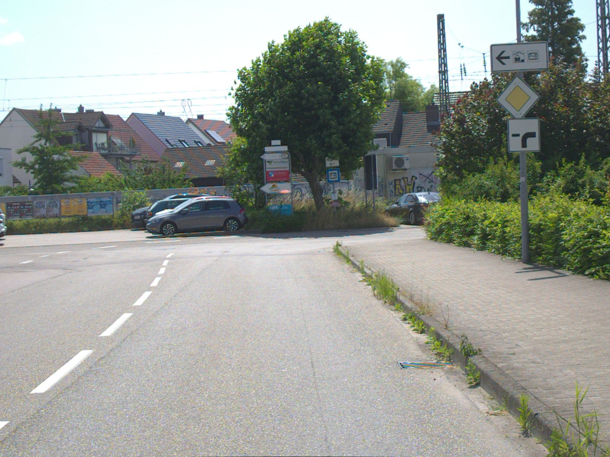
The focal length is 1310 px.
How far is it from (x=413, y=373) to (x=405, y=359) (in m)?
0.99

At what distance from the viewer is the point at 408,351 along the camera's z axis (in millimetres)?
12938

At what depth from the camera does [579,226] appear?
66.9 feet

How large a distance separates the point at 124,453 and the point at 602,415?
293 centimetres

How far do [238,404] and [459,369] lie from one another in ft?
8.42

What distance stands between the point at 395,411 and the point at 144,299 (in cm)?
1135

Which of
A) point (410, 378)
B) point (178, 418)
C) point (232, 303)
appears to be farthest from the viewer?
point (232, 303)

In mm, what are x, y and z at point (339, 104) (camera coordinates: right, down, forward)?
(1451, -5203, 55031)

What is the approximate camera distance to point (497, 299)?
1659 cm

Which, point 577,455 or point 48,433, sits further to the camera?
point 48,433

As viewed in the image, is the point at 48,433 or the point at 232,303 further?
the point at 232,303

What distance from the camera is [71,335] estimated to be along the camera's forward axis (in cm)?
1548

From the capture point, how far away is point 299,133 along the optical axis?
5618 cm

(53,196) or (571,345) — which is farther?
(53,196)

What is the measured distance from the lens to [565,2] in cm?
4217

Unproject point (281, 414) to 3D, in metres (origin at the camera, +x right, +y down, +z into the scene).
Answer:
(-0.17, 1.33, 9.44)

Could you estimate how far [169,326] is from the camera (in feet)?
52.3

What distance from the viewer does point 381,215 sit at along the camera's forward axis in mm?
55954

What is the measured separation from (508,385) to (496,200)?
2302cm

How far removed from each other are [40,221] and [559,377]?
54810 millimetres

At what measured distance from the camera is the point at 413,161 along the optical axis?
2486 inches

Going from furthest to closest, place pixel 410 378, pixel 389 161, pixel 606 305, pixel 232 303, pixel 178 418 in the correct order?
pixel 389 161 > pixel 232 303 > pixel 606 305 > pixel 410 378 > pixel 178 418

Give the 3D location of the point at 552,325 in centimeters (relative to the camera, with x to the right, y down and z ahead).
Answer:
(249, 97, 1318)
